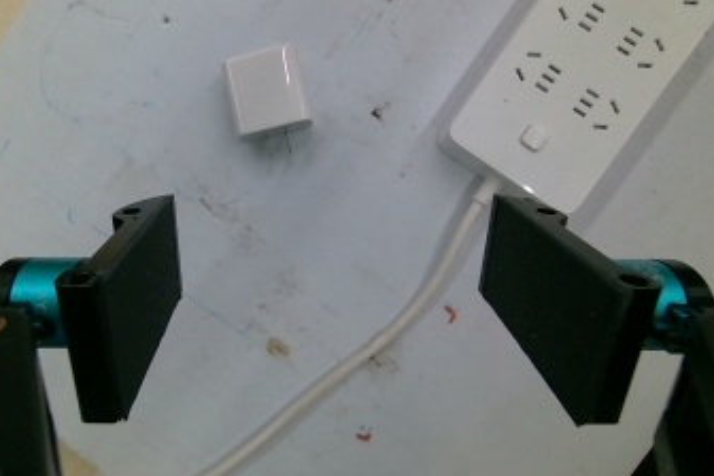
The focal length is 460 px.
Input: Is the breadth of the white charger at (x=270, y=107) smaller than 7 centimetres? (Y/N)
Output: Y
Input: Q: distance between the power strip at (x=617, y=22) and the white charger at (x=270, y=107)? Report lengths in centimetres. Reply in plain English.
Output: Roughly 20.3 centimetres in a straight line.
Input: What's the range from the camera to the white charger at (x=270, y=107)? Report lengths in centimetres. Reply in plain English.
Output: Approximately 27.9 centimetres.
